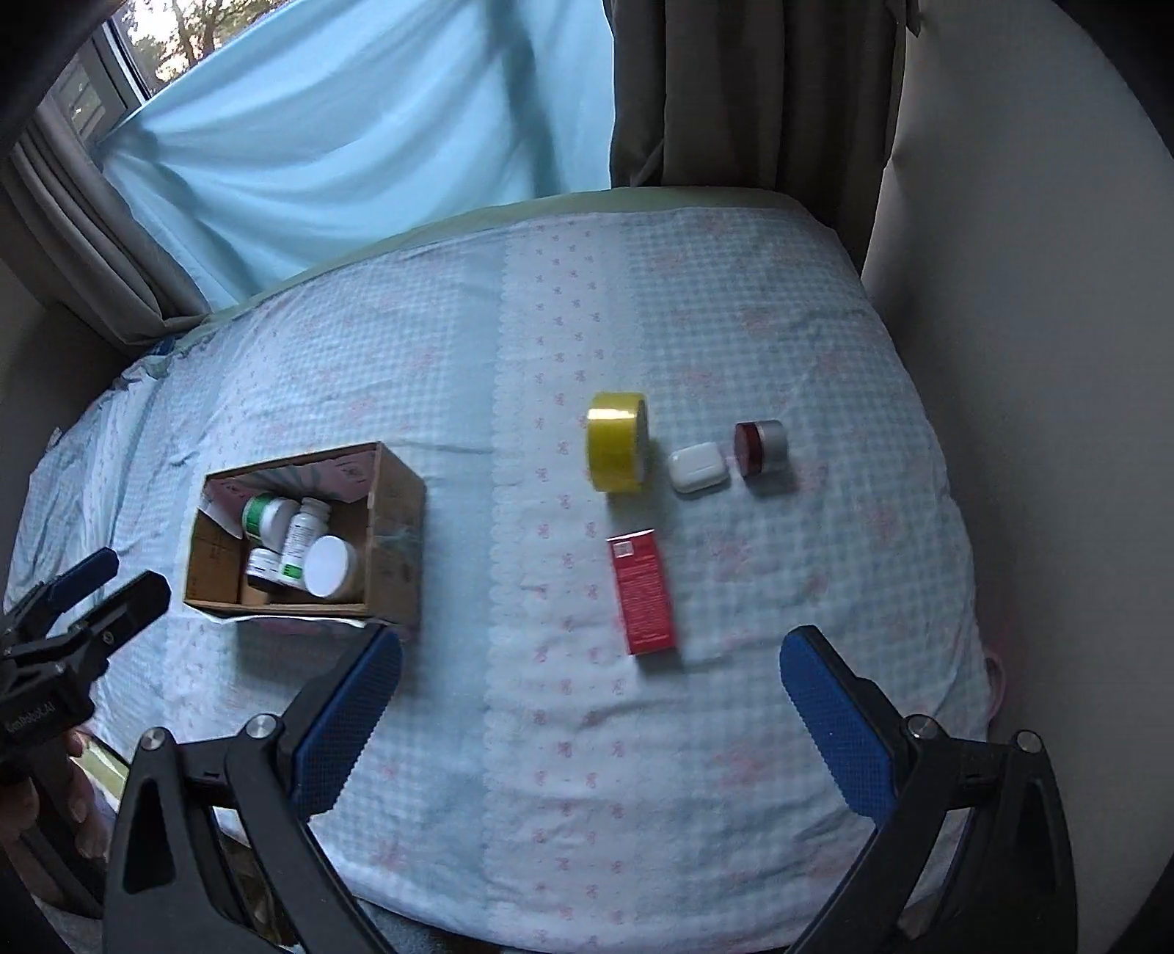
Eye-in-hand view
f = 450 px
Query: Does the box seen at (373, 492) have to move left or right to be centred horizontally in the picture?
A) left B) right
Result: B)
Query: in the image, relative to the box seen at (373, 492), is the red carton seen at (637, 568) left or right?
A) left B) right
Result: B)
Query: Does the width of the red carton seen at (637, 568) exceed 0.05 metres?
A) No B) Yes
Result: A)
